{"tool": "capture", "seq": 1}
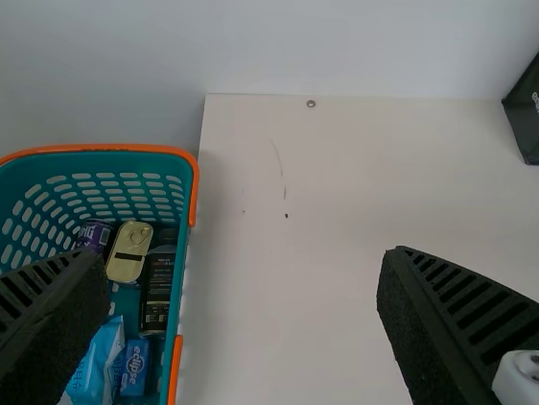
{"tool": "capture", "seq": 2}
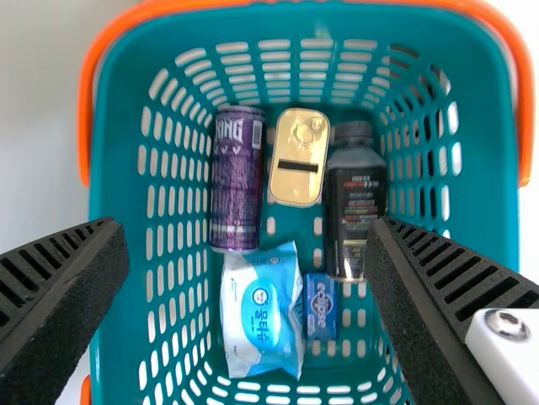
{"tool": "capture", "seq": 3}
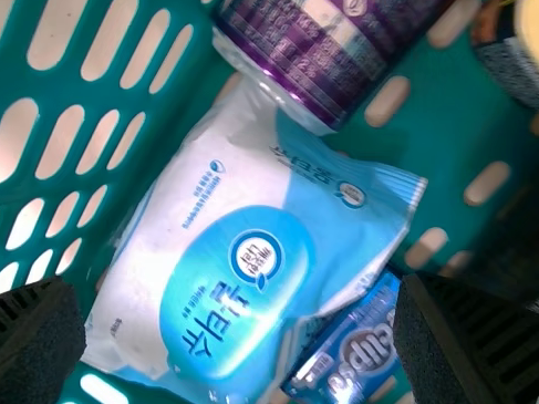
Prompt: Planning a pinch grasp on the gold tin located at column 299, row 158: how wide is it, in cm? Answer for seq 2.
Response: I'd estimate 5.7 cm.

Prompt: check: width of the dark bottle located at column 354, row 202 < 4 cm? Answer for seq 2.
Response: no

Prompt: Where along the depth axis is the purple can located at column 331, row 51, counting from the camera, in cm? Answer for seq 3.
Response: It's about 12.4 cm away.

